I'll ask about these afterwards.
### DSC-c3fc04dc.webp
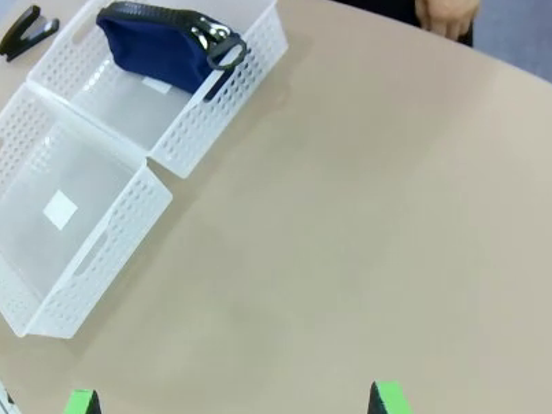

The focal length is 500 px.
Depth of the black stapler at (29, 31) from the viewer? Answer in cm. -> 80
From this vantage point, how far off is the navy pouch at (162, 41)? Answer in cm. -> 53
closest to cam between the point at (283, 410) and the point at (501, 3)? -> point at (283, 410)
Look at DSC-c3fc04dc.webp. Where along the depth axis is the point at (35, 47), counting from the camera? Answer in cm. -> 77
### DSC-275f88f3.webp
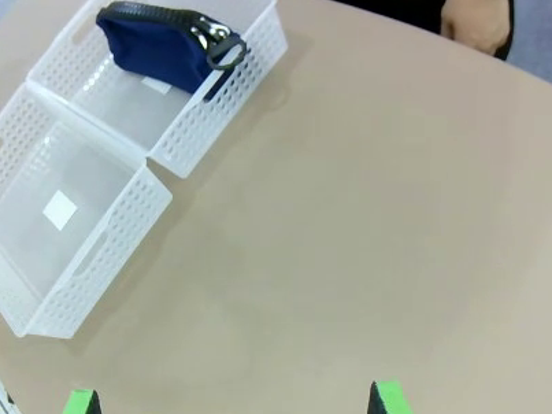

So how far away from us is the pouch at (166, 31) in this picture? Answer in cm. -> 51
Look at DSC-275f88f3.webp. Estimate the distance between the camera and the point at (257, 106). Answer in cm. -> 53
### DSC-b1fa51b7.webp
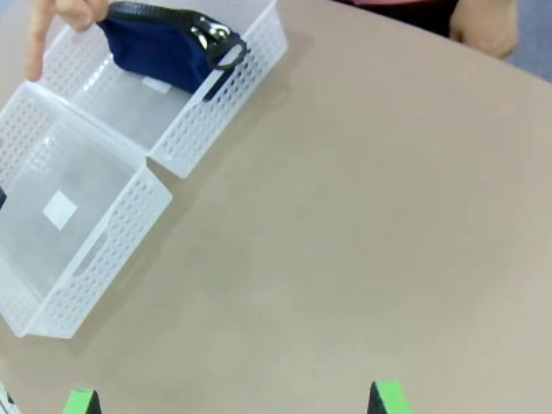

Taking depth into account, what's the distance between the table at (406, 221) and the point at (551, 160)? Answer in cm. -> 15
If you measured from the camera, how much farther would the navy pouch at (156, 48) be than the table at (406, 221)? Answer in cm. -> 13
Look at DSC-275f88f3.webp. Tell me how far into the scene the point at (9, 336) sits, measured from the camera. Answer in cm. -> 53
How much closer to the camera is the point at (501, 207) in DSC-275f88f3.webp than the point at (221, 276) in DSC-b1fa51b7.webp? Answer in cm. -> 6
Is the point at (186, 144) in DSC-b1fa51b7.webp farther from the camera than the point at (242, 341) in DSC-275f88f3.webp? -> yes
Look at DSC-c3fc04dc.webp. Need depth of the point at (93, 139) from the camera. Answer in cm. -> 57
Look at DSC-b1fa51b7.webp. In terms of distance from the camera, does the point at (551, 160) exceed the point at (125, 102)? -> no
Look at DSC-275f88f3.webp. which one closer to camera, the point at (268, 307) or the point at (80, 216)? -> point at (268, 307)
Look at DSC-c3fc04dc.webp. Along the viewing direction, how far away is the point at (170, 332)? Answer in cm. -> 45
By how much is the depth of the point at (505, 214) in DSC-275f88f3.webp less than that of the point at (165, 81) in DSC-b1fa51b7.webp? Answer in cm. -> 19
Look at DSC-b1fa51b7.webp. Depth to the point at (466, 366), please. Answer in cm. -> 36
